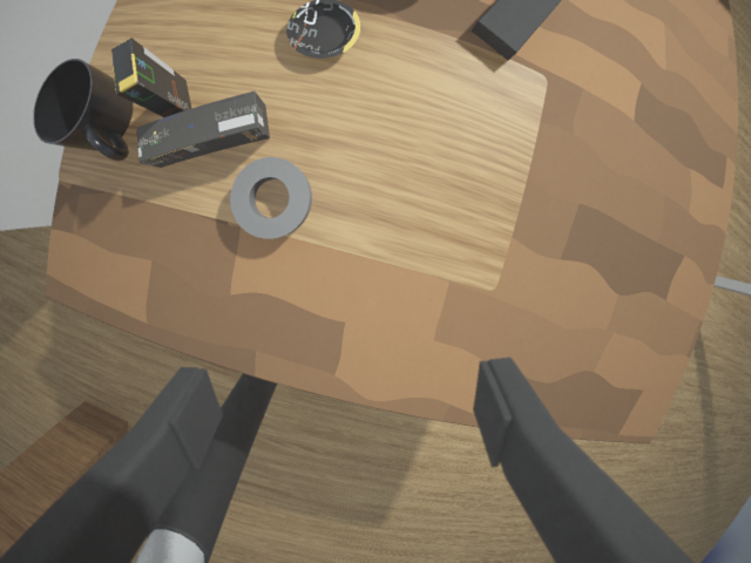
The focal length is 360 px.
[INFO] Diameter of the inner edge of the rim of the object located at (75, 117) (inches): 3
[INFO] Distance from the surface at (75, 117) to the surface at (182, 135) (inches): 6
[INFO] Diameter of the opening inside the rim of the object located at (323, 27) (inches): 2
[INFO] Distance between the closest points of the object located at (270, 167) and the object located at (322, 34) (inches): 4
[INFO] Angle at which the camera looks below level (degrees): 79
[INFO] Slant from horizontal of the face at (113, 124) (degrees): 88
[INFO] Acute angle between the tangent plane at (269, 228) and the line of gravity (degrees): 90
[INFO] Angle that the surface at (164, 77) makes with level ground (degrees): 90
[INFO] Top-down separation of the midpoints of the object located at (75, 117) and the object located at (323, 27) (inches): 9
